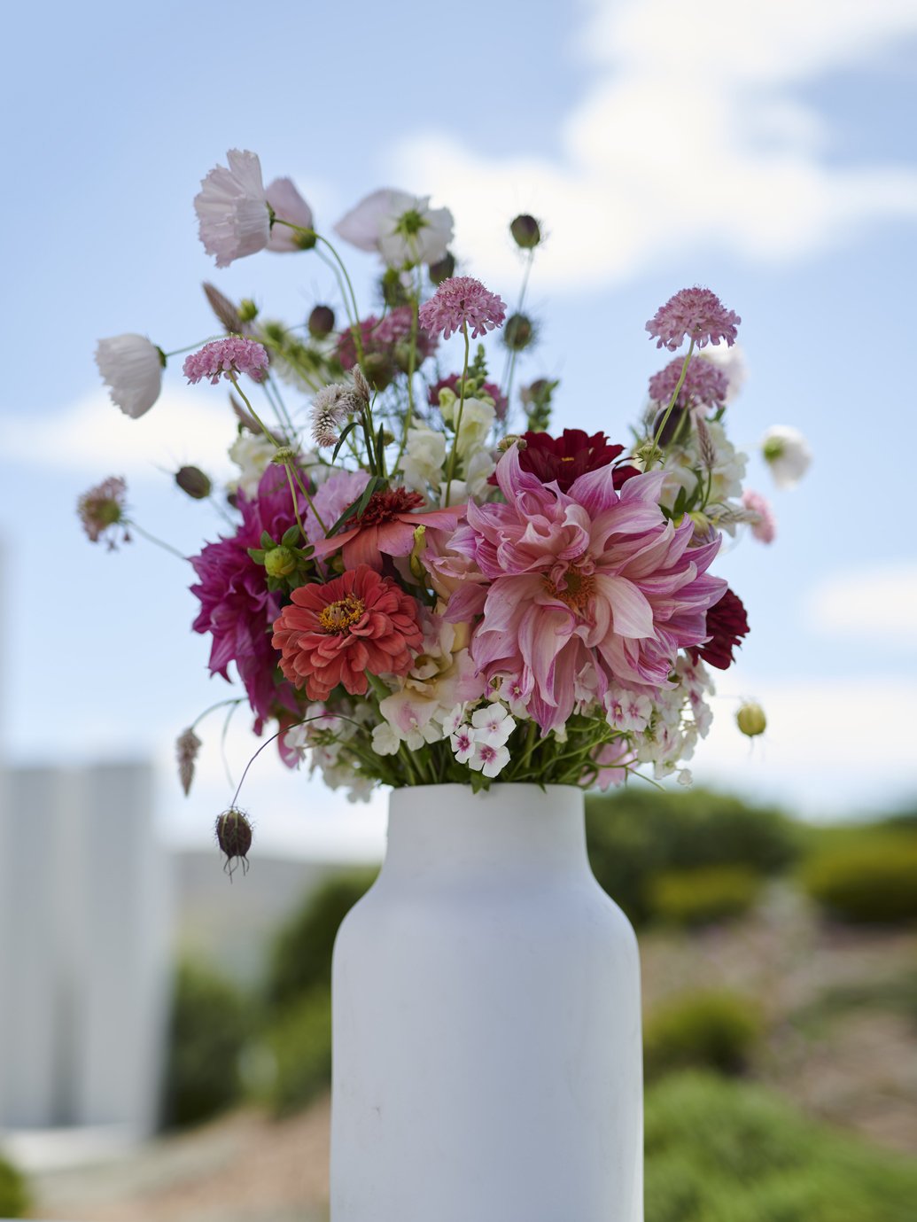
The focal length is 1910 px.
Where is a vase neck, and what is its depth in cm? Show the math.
Location: (485, 831)
Edges: (390, 834), (583, 828)
Apparent size = sqrt((583 - 390)**2 + (834 - 828)**2) = 193 px
Real size ~ 10.2 cm
Distance = focal length * real size / apparent size = 1910 * 10.2 / 193 = 100.9 cm
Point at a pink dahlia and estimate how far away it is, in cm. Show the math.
Location: (580, 586)
Edges: (431, 561), (717, 598)
Apparent size = sqrt((717 - 431)**2 + (598 - 561)**2) = 288 px
Real size ~ 14.0 cm
Distance = focal length * real size / apparent size = 1910 * 14.0 / 288 = 92.8 cm
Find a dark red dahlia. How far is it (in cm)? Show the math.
Location: (571, 457)
Edges: (519, 454), (635, 467)
Apparent size = sqrt((635 - 519)**2 + (467 - 454)**2) = 117 px
Real size ~ 5.9 cm
Distance = focal length * real size / apparent size = 1910 * 5.9 / 117 = 96.3 cm
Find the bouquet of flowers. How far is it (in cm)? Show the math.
Location: (451, 517)
Edges: (119, 336), (754, 732)
Apparent size = sqrt((754 - 119)**2 + (732 - 336)**2) = 748 px
Real size ~ 38.7 cm
Distance = focal length * real size / apparent size = 1910 * 38.7 / 748 = 98.8 cm
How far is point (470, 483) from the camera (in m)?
1.009
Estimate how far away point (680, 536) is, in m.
0.926
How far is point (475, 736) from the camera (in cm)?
95.0
